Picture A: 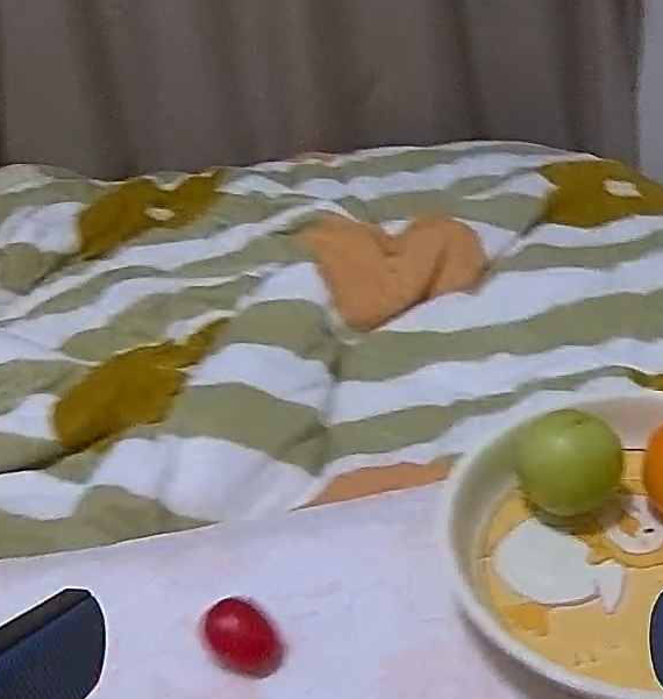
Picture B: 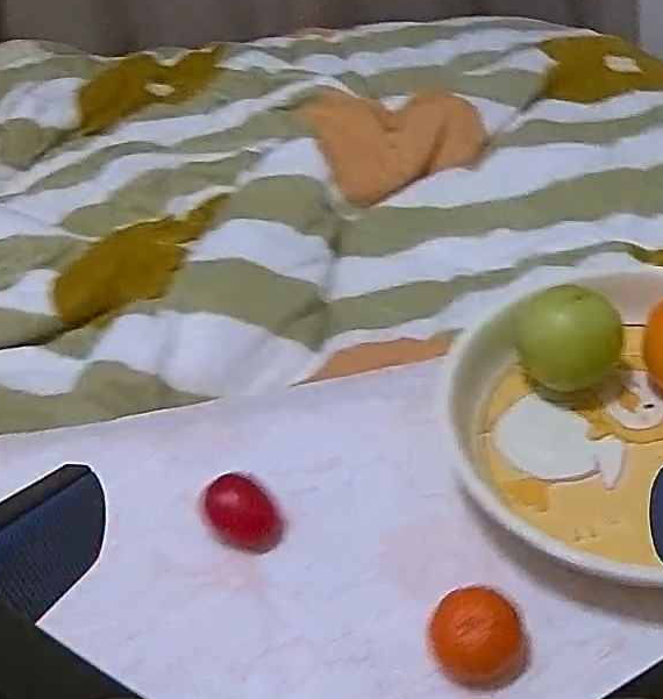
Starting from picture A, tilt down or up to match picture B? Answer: down
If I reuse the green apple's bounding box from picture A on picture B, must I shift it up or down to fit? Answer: up
